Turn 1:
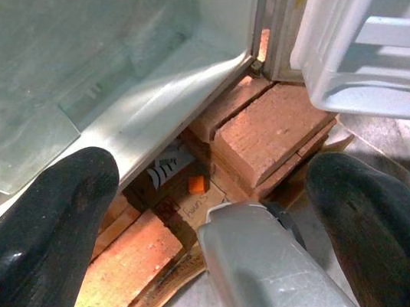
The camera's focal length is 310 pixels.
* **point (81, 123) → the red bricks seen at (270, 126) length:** 27.4 centimetres.
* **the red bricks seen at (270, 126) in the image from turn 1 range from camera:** 48.0 centimetres.
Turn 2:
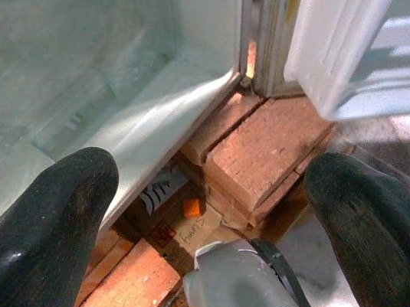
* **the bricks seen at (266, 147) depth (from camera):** 45.4 centimetres.
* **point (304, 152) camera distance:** 45.7 centimetres.
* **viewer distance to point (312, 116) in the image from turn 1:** 48.5 centimetres.
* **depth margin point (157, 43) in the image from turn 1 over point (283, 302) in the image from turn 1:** 26.1 centimetres.
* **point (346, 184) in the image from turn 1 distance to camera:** 8.3 centimetres.
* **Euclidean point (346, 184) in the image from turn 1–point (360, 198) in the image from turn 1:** 0.7 centimetres.
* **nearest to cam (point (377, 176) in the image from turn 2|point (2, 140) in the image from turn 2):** Point (377, 176) in the image from turn 2.
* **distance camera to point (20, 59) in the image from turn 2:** 27.1 centimetres.
